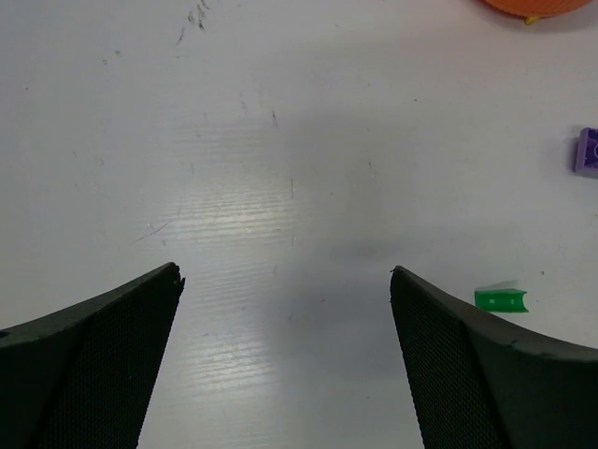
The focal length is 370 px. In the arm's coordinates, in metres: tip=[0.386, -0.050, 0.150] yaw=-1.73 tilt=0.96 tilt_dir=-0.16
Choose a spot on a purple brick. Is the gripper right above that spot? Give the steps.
Purple brick: at (588, 152)
Going straight down, the gripper lands at: (289, 262)
Error right in the image ≈ 0.225 m
Error up in the image ≈ 0.086 m
Image right, in the arm's axes = (cos(yaw), sin(yaw)) = (cos(-1.73), sin(-1.73)) = (-0.159, -0.987)
Image up, in the arm's axes = (-sin(yaw), cos(yaw)) = (0.987, -0.159)
Move = error right × image right + error up × image up = 0.225 × (-0.159, -0.987) + 0.086 × (0.987, -0.159) = (0.049, -0.236) m
Target = tip + move = (0.386, -0.050) + (0.049, -0.236) = (0.435, -0.286) m
Distance to move = √(0.049² + (-0.236)²) = 0.241 m
Lined up (within 0.02 m)? 0.241 ≥ 0.02, so no
